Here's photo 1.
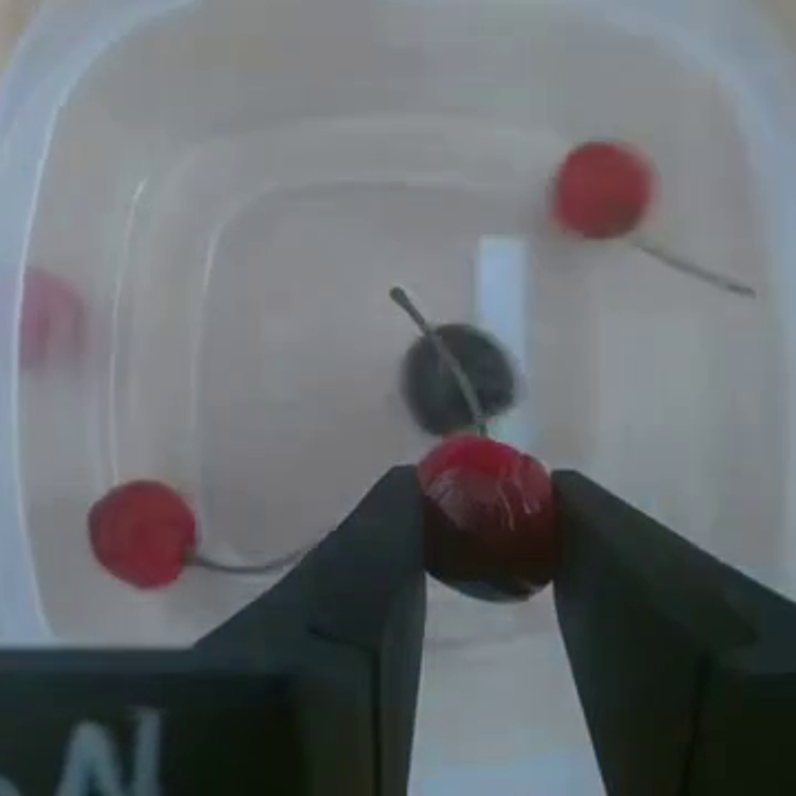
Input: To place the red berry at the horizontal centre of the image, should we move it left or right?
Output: right
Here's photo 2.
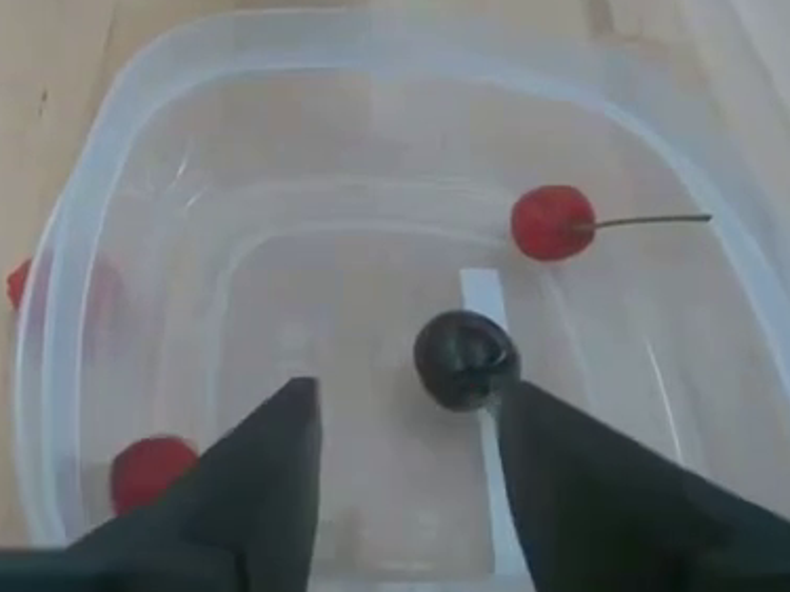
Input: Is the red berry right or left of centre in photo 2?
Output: right
